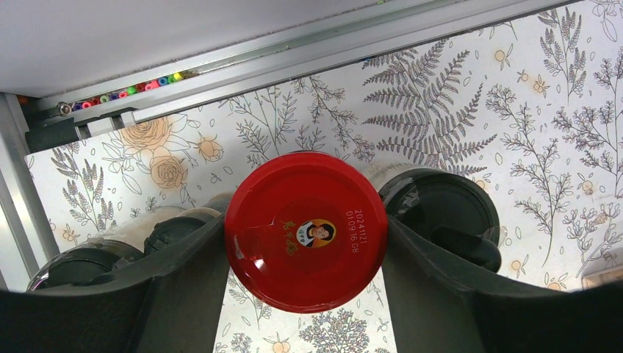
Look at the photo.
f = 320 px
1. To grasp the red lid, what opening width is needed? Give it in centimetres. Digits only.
6.3
